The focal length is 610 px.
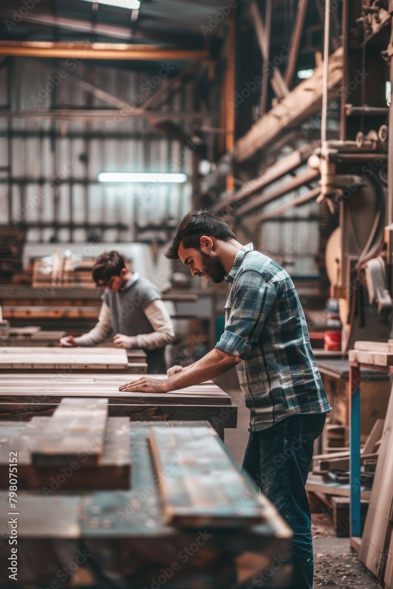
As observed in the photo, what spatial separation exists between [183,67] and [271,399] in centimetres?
1254

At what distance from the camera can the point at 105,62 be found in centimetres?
1364

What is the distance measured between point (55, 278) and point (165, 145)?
679 centimetres

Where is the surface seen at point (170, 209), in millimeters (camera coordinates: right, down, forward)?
(-588, -1931, 13922)

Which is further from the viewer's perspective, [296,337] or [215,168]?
[215,168]

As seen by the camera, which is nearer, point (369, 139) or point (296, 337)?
point (296, 337)

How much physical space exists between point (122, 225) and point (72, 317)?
6665 mm

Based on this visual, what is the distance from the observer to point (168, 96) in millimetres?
13992

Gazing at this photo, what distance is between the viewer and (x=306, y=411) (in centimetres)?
233

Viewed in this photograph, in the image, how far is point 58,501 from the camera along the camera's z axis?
1157mm

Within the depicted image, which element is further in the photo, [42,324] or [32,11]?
[32,11]

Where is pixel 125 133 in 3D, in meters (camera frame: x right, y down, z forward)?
(-1.61, -3.65, 13.90)

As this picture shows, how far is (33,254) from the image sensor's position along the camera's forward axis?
1104 centimetres

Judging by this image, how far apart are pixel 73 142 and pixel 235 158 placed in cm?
557

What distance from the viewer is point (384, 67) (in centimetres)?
494

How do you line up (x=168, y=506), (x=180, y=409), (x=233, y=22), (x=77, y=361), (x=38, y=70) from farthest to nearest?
(x=38, y=70) > (x=233, y=22) > (x=77, y=361) > (x=180, y=409) > (x=168, y=506)

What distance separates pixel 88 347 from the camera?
4.93m

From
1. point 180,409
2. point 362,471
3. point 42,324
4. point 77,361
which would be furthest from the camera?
point 42,324

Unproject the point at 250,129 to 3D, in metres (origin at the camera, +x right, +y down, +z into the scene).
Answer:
(0.80, -2.46, 9.17)

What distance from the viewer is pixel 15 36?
1252 centimetres

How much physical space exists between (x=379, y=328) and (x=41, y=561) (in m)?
3.95

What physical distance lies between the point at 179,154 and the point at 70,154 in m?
2.46

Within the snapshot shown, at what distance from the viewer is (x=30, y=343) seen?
5.23 meters
